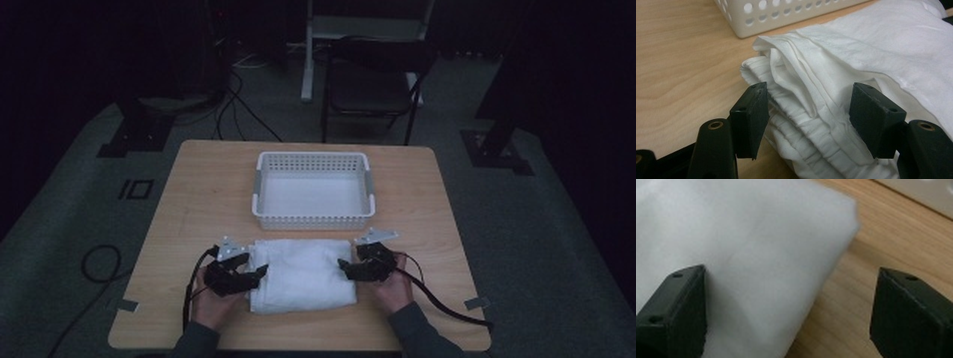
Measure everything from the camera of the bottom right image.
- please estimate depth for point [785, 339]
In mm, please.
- Its depth is about 103 mm.
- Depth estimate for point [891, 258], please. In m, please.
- Depth: 0.158 m.
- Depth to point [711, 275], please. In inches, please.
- Roughly 4.2 in.
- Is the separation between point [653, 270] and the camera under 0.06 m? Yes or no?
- no
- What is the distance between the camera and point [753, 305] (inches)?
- About 4.0 in from the camera.
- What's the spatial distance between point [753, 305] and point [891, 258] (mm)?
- Best guess: 82 mm.
